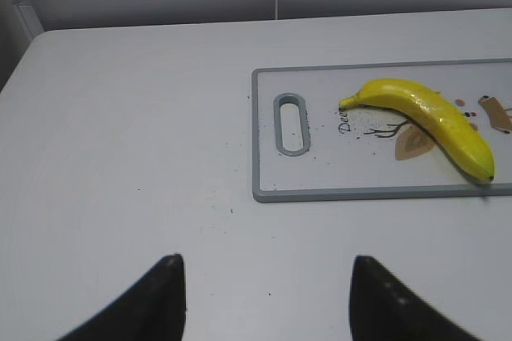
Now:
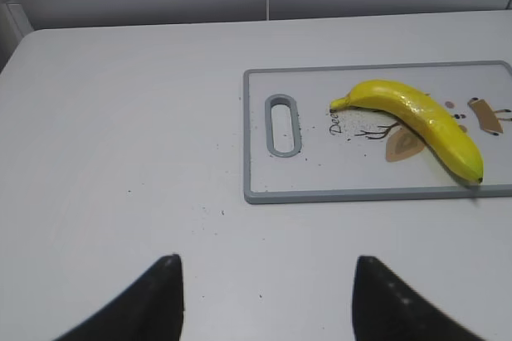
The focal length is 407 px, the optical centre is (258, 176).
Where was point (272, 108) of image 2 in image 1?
[281, 107]
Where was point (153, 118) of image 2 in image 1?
[163, 117]
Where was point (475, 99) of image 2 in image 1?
[486, 97]
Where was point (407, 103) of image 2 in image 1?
[417, 101]
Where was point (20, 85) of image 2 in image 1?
[31, 86]
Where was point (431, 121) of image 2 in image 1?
[441, 119]
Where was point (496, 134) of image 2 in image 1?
[507, 132]
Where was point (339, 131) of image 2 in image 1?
[348, 129]
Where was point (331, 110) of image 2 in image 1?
[340, 109]
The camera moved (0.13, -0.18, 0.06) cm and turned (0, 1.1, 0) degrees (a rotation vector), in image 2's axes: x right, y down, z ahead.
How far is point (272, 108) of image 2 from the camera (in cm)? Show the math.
In image 1: (281, 107)
Lens distortion: small
Without the rotation = (281, 107) rotated by (0, -1.1, 0) degrees = (273, 107)
Parallax in x = 273 - 272 = 1 px, too small to triangulate
Estimated depth: about 51.0 cm
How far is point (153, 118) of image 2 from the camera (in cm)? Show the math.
In image 1: (163, 117)
Lens distortion: small
Without the rotation = (163, 117) rotated by (0, -1.1, 0) degrees = (155, 117)
Parallax in x = 155 - 153 = 2 px, too small to triangulate
Estimated depth: about 50.4 cm
